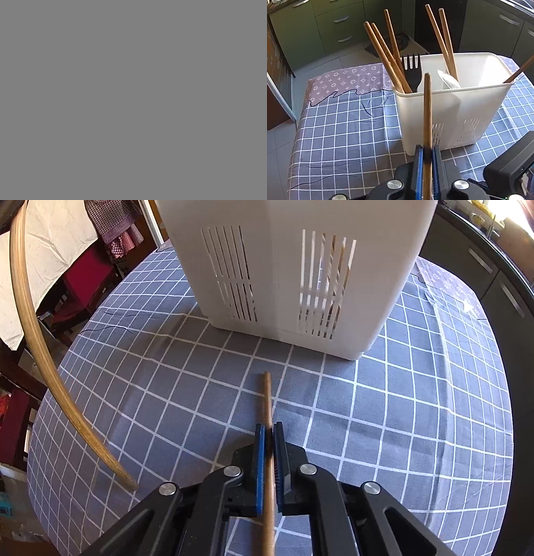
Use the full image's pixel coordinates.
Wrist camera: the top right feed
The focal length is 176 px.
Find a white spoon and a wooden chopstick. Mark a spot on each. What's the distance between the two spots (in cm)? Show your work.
White spoon: at (449, 83), depth ≈ 18.5 cm
Wooden chopstick: at (427, 120), depth ≈ 11.6 cm
Gap across the image ≈ 4.2 cm
Depth gap = 18.5 - 11.6 = 6.9 cm
Distance = √(gap across the image² + depth gap²) = √(4.2² + 6.9²) = 8.1 cm
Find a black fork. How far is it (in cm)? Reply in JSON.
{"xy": [412, 69], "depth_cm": 21.7}
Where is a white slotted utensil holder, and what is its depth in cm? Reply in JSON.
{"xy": [451, 103], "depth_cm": 19.2}
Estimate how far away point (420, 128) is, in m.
0.22
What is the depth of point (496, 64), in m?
0.22
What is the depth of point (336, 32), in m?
1.42
